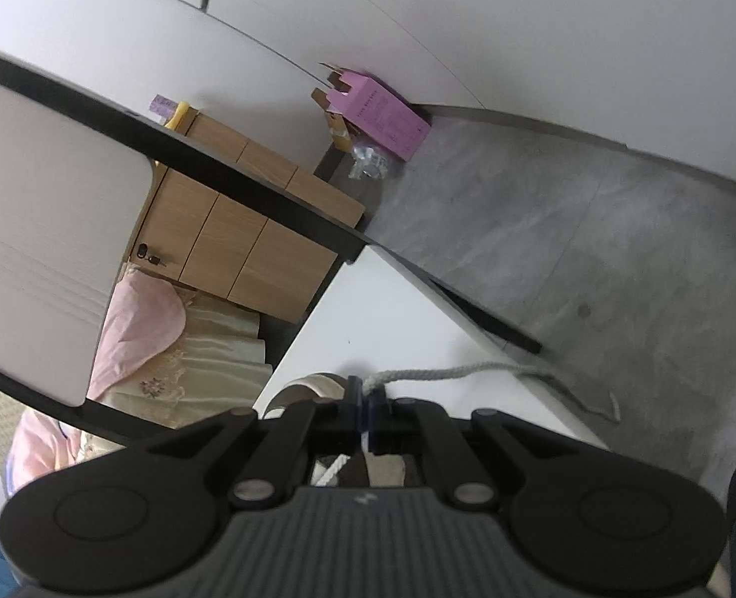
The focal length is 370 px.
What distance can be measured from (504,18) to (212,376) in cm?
88.3

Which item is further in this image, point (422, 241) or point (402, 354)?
point (422, 241)

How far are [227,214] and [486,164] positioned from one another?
63.2 cm

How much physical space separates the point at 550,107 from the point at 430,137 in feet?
1.624

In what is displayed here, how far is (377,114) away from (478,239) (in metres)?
0.450

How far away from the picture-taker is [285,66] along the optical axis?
1100 mm

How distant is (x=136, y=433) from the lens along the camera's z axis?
354mm

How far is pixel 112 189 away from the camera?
235 mm

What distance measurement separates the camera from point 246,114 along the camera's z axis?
1.125m

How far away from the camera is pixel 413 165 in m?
1.007

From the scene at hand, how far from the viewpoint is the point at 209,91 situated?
103.1 centimetres

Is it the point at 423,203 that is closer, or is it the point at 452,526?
the point at 452,526

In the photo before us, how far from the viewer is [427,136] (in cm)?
99.7

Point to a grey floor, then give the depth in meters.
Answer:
[597,233], 0.553 meters

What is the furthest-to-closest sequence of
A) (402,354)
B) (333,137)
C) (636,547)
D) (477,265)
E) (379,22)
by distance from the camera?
(333,137) > (477,265) > (379,22) > (402,354) > (636,547)

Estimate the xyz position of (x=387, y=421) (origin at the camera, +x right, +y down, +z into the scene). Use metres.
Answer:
(0.005, 0.032, 0.094)

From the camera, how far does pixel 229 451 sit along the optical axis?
0.071 metres

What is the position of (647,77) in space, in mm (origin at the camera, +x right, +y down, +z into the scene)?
(331, -260, 285)

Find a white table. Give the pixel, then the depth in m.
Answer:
(387, 323), 0.268 m
